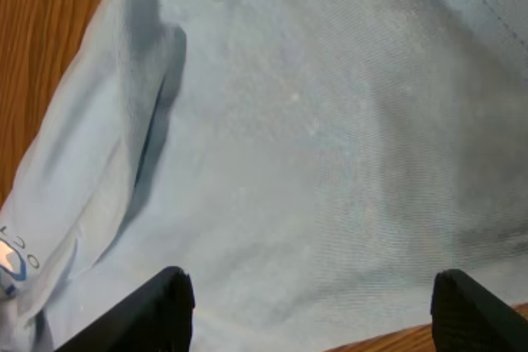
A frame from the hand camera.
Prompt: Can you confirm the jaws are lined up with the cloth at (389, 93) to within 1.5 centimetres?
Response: no

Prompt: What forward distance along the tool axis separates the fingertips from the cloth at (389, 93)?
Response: approx. 0.068 metres

